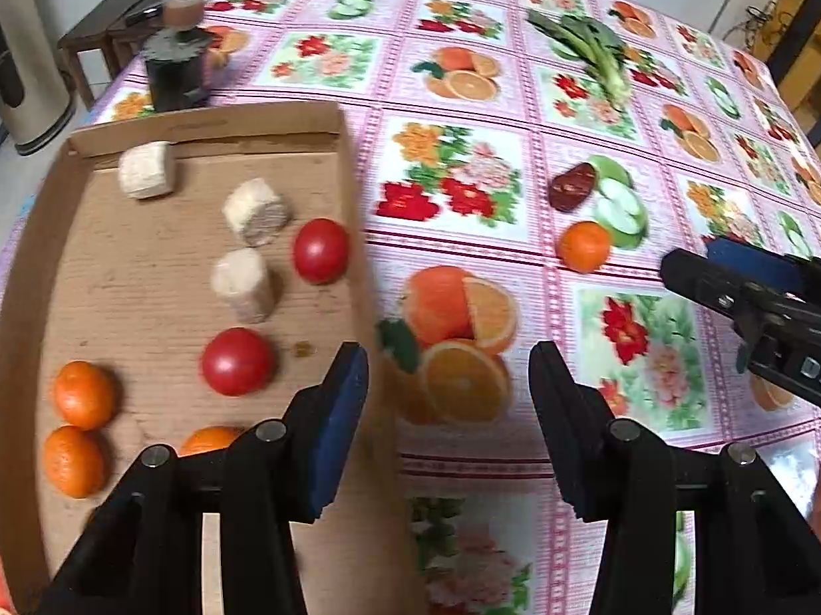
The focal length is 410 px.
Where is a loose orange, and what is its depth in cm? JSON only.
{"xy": [585, 246], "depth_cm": 22.8}
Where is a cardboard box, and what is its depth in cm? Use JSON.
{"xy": [156, 276], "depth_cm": 18.5}
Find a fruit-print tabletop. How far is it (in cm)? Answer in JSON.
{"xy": [655, 336], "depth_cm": 22.9}
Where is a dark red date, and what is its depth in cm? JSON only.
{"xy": [573, 187], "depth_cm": 25.2}
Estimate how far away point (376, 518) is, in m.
0.149
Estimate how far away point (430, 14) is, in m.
0.401
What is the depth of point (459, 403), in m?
0.190
